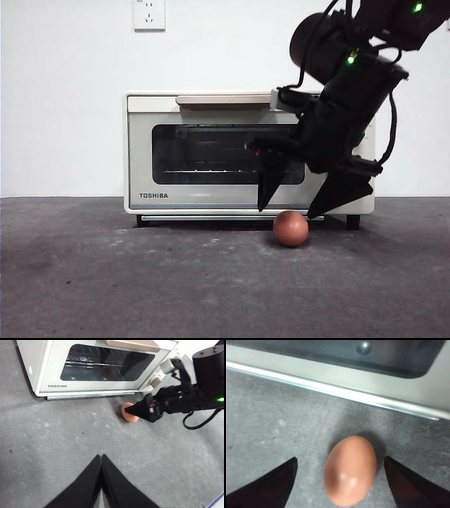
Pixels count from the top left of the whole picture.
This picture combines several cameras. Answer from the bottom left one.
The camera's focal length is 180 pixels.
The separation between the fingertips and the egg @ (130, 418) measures 355 millimeters.
